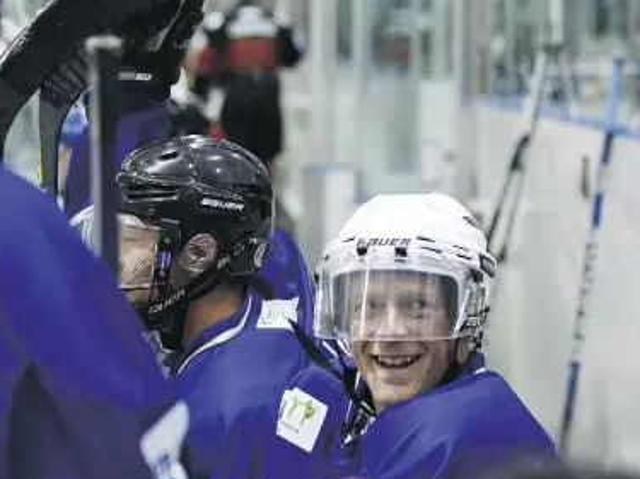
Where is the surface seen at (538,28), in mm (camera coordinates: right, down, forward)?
(791, -767, 14029)

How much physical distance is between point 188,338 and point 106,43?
101 inches

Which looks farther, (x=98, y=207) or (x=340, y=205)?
(x=340, y=205)

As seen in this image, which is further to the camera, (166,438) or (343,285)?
(343,285)

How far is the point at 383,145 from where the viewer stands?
1735 cm

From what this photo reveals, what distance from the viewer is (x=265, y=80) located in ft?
45.7

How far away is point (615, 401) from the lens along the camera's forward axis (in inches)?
386

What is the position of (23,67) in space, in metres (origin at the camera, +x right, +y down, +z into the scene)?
(-0.34, -0.20, 4.48)

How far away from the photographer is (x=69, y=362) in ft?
9.54

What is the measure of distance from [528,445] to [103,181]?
1083 mm

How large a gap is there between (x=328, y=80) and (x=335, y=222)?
2.48 m

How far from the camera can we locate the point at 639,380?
928 centimetres

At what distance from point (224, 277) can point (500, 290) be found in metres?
7.66

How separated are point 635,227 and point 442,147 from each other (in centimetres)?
702

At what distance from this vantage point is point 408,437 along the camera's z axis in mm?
4328

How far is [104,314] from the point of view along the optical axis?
9.79 feet

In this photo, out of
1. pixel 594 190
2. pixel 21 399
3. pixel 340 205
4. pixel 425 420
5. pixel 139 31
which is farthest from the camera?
pixel 340 205

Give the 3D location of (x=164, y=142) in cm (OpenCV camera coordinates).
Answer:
(-24, -15, 608)

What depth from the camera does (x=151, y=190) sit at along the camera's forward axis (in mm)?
5856

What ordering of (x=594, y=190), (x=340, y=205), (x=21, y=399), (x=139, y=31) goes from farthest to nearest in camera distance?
(x=340, y=205)
(x=594, y=190)
(x=139, y=31)
(x=21, y=399)

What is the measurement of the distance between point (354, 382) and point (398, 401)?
39 centimetres

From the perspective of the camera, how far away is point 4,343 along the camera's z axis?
2.88 m
